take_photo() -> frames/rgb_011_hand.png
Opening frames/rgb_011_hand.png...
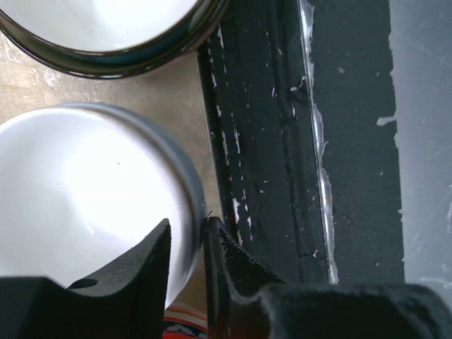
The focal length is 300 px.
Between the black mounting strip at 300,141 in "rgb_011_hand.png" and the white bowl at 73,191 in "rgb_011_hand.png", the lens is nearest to the white bowl.
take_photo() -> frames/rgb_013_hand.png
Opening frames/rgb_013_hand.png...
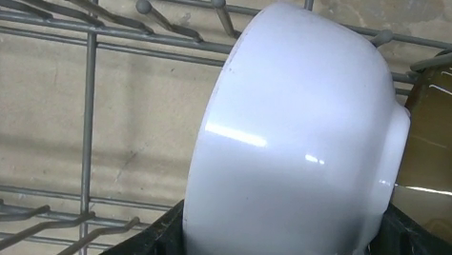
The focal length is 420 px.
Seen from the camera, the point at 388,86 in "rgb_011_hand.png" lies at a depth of 193mm.
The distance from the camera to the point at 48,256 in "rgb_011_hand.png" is 160mm.
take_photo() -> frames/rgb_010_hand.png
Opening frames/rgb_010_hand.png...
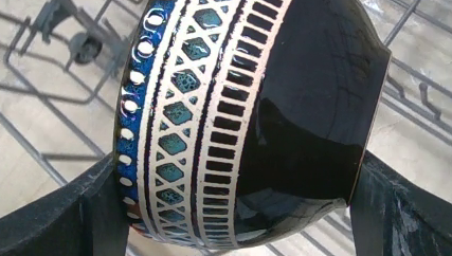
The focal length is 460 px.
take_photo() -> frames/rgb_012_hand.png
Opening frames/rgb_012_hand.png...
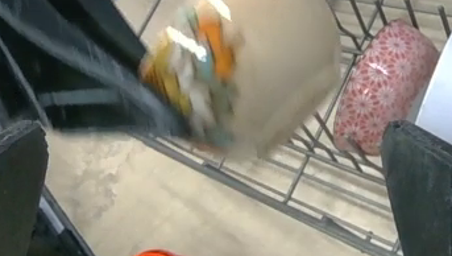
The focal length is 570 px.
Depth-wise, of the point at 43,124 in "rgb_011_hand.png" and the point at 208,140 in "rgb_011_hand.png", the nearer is the point at 43,124 in "rgb_011_hand.png".
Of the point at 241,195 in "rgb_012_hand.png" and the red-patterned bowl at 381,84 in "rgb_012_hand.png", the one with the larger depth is the point at 241,195 in "rgb_012_hand.png".
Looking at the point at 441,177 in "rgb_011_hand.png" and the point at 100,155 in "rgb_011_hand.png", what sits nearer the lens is the point at 100,155 in "rgb_011_hand.png".
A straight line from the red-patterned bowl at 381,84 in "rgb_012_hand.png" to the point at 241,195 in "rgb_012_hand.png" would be 242mm long.
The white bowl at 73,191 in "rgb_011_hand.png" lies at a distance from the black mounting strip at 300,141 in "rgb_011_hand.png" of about 143mm.
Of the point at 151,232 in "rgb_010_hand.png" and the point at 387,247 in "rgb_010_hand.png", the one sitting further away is the point at 151,232 in "rgb_010_hand.png".
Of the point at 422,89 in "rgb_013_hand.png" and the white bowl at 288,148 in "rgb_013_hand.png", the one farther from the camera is the point at 422,89 in "rgb_013_hand.png".
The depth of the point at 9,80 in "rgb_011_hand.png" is 203mm.
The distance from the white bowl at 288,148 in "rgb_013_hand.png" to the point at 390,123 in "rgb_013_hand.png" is 36mm.
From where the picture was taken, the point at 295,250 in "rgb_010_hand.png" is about 389mm away.
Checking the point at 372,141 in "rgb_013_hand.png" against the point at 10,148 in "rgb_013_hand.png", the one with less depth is the point at 372,141 in "rgb_013_hand.png".
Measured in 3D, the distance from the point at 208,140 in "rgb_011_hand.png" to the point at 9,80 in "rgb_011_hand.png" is 146mm.
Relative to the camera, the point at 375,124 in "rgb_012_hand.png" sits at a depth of 416mm.
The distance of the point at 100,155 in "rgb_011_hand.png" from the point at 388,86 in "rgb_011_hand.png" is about 177mm.
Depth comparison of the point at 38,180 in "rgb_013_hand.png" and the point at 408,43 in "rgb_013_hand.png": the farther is the point at 38,180 in "rgb_013_hand.png".
